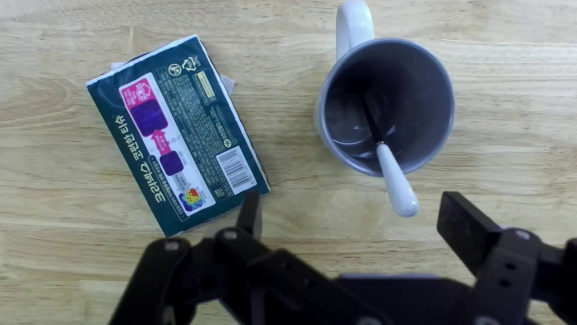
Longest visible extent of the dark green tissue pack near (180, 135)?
Around 6.3 in
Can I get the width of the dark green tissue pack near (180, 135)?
Around 4.3 in
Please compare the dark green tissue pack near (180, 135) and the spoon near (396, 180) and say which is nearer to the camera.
The spoon
